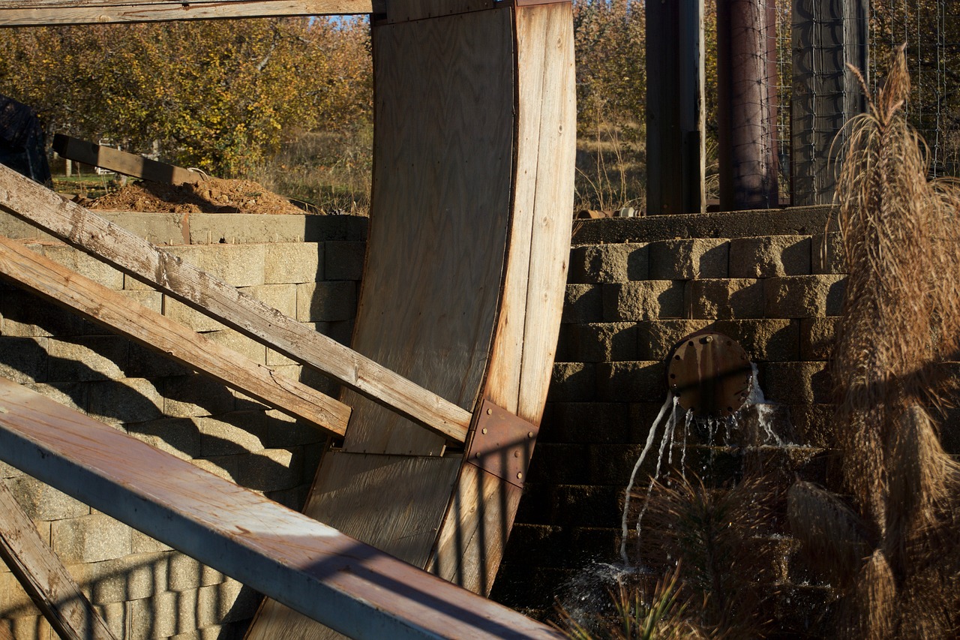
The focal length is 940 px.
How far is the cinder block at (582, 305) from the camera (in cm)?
534.4
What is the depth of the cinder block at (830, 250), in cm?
473.0
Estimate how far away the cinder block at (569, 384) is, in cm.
521.1
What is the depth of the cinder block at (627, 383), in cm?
495.3
